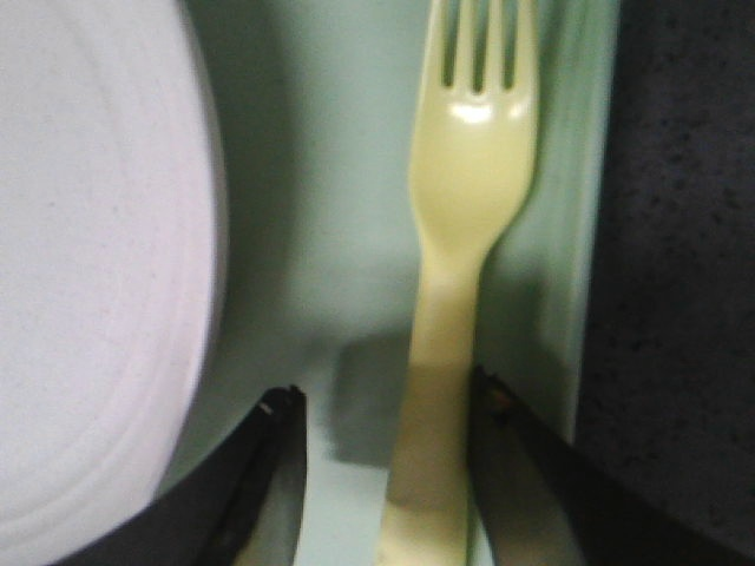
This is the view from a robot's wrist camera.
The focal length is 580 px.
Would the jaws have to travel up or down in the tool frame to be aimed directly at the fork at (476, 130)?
In the gripper's frame, the vertical direction toward the fork at (476, 130) is up.

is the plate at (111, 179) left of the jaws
Yes

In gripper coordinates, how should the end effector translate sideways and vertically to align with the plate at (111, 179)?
The gripper should go 6.8 cm left and 4.1 cm up.

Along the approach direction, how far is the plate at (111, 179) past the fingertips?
4.4 cm or so.

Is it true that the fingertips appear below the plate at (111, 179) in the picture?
Yes.

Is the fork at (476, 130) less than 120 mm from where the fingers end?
Yes

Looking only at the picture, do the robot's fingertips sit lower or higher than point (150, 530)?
The robot's fingertips are higher in the picture.

